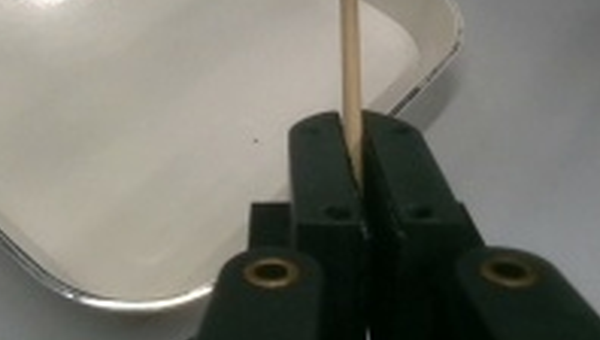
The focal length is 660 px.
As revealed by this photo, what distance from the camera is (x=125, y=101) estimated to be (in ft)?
0.583

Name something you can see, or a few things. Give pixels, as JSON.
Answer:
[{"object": "skewer", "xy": [350, 40]}]

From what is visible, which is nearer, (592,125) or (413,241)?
(413,241)

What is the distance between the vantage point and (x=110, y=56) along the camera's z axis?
0.187 metres

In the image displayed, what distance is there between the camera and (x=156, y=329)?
14.3 cm

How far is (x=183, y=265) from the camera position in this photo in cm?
15.2

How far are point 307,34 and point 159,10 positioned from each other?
0.048 metres

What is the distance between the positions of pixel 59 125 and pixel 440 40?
0.379 ft

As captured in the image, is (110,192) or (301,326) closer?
(301,326)

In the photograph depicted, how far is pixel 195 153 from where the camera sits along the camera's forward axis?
17.1 centimetres

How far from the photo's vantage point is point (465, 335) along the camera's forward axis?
0.221ft

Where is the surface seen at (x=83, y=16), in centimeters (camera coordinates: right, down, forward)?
(-6.6, -4.7, 19.5)

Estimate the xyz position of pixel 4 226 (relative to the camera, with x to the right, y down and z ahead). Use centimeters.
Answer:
(-6.8, 1.3, 14.8)

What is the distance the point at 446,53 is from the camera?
19.0 centimetres

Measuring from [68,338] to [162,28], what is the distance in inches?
3.88

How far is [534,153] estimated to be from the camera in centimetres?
19.6

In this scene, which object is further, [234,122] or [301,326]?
[234,122]

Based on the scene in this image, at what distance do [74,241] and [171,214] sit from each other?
0.076ft
